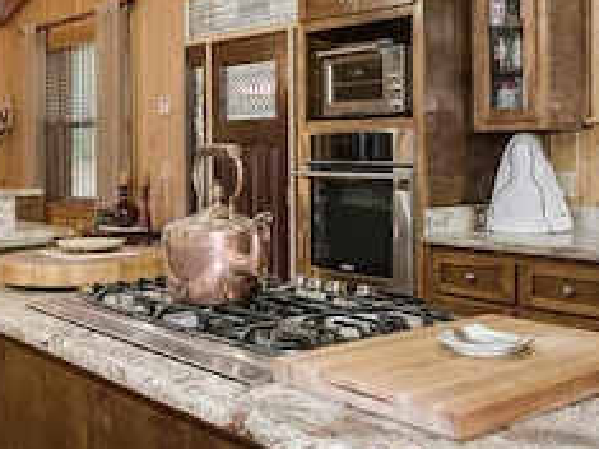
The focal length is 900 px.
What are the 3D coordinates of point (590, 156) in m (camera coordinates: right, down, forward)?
(1.22, -0.28, 3.62)

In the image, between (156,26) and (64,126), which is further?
(64,126)

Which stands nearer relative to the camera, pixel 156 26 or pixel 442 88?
pixel 442 88

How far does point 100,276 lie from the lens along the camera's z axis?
2.16 meters

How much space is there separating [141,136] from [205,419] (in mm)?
5298

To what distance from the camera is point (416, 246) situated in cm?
363

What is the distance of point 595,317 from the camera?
288 centimetres

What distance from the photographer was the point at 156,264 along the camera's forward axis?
7.69 feet

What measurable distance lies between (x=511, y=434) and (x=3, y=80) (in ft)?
28.0

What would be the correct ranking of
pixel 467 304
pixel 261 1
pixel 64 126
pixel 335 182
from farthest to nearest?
1. pixel 64 126
2. pixel 261 1
3. pixel 335 182
4. pixel 467 304

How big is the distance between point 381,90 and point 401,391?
2.82 metres

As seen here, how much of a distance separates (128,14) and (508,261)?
4192 mm

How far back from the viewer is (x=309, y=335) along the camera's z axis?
1.46 meters

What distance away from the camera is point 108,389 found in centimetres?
160

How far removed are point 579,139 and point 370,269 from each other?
105 cm

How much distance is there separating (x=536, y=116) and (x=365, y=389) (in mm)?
2539

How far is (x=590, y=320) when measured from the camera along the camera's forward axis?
2.90 meters

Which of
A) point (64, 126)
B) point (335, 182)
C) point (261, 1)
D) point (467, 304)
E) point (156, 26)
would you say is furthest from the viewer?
point (64, 126)

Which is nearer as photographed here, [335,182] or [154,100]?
[335,182]

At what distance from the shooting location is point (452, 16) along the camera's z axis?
12.0 feet

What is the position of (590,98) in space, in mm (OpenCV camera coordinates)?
(1207, -524, 3590)

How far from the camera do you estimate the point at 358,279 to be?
3958 mm

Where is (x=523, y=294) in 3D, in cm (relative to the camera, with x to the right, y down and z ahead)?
(81, 25, 315)
